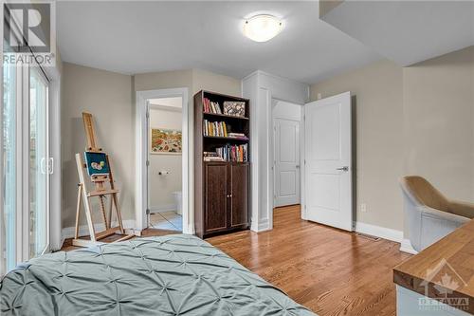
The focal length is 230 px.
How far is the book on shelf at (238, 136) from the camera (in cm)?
357.4
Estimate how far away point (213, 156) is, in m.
3.35
